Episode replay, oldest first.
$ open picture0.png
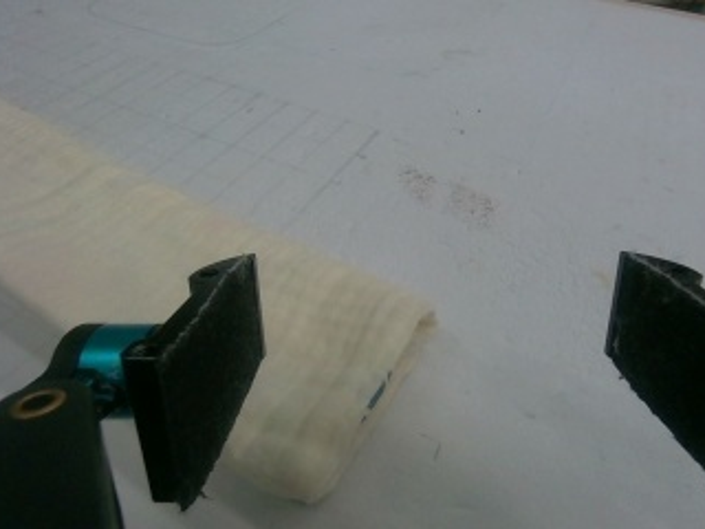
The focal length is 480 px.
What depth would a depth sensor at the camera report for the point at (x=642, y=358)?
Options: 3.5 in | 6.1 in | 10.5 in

3.5 in

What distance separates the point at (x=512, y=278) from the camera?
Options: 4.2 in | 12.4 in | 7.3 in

7.3 in

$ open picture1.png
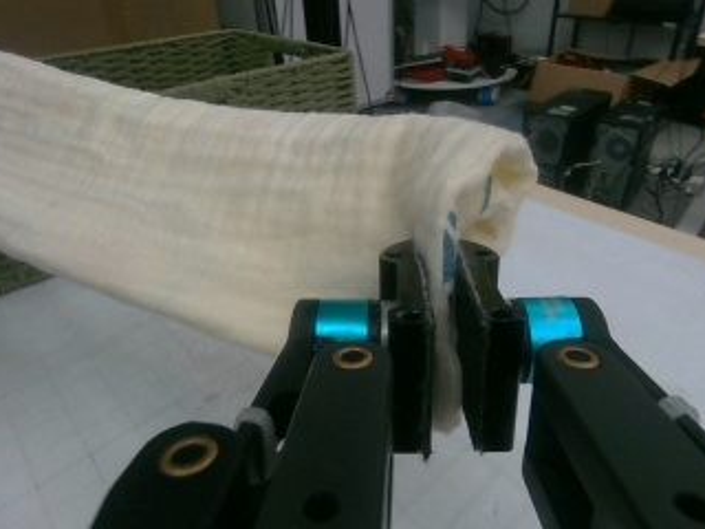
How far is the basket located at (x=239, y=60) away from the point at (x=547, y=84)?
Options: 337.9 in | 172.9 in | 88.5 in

88.5 in

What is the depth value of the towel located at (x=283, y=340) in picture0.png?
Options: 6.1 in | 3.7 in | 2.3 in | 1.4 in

6.1 in

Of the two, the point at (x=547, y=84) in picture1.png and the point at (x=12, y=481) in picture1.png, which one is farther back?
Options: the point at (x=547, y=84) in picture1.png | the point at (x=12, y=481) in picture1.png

the point at (x=547, y=84) in picture1.png

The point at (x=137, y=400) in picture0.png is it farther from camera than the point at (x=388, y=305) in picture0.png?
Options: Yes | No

No

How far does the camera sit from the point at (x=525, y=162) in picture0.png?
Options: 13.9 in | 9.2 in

9.2 in

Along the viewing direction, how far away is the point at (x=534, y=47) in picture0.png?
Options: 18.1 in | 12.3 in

12.3 in

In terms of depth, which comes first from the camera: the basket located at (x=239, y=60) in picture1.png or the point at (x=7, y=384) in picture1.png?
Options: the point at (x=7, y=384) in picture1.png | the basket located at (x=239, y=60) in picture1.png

the point at (x=7, y=384) in picture1.png

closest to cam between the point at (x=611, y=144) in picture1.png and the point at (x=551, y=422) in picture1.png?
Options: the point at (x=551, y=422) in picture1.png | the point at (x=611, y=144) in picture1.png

the point at (x=551, y=422) in picture1.png

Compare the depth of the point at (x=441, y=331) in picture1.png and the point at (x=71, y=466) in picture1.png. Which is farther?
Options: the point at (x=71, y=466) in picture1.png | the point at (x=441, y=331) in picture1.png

the point at (x=71, y=466) in picture1.png

